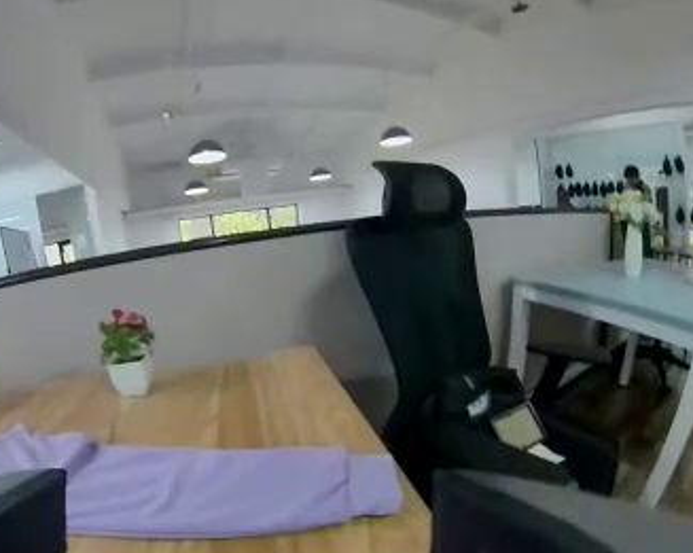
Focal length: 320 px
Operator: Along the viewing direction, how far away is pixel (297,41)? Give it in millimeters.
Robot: About 3784 mm
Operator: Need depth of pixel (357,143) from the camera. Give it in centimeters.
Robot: About 632.3 cm
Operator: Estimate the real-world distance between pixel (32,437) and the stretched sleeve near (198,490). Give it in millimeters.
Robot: About 299 mm
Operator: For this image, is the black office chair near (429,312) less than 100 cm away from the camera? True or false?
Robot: True
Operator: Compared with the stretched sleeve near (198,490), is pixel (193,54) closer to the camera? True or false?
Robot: False
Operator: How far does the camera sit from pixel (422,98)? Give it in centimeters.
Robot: About 578.6 cm
